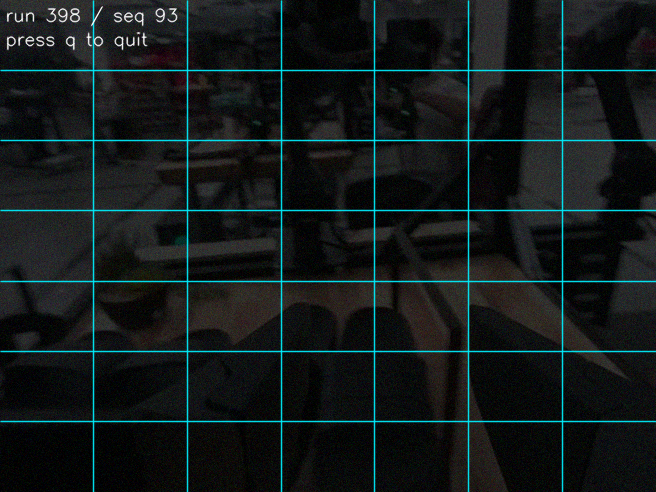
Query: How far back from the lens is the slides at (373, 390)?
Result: About 1.2 feet
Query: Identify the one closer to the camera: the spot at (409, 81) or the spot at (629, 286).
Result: The spot at (409, 81)
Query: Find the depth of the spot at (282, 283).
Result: About 2.6 feet
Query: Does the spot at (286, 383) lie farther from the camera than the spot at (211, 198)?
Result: No
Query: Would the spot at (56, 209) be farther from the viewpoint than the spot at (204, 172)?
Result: Yes
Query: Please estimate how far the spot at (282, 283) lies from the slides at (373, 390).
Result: About 1.5 feet
